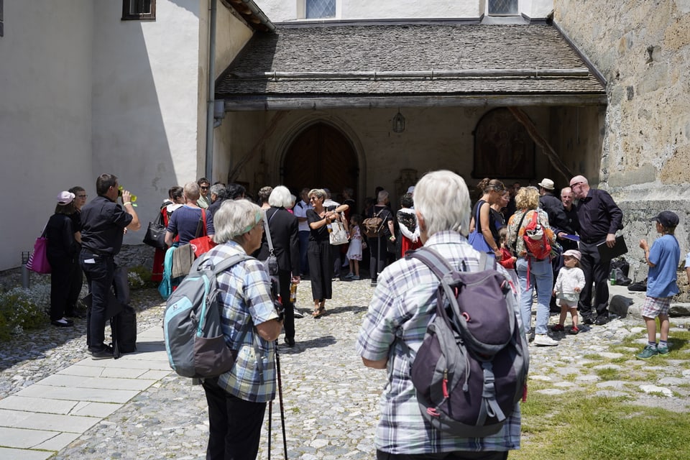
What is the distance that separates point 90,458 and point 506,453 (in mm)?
2646

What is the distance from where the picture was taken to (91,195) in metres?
12.1

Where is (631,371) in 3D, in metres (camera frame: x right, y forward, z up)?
(2.50, 5.66, -1.24)

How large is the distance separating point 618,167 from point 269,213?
6.73 meters

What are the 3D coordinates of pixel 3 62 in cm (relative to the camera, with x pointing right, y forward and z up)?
(-493, 938, 241)

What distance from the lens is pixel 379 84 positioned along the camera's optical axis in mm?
12109

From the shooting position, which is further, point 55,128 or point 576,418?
point 55,128

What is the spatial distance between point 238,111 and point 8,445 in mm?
9927

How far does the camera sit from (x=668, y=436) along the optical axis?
3961 millimetres

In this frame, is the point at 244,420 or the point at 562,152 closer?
the point at 244,420

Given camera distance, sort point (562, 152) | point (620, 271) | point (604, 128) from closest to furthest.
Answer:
point (620, 271), point (604, 128), point (562, 152)

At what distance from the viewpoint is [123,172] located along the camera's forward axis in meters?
12.0

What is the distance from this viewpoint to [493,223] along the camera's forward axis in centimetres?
659

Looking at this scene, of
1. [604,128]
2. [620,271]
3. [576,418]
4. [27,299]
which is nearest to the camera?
[576,418]

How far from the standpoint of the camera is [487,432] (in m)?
2.06

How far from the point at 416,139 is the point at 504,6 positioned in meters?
4.18

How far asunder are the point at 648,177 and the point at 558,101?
270 cm

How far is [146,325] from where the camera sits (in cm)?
782

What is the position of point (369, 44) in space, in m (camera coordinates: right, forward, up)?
(0.55, 14.43, 4.13)

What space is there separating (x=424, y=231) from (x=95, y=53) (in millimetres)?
11241

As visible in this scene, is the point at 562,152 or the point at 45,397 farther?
the point at 562,152

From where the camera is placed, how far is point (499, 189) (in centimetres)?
643

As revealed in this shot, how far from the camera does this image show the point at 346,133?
1627 centimetres
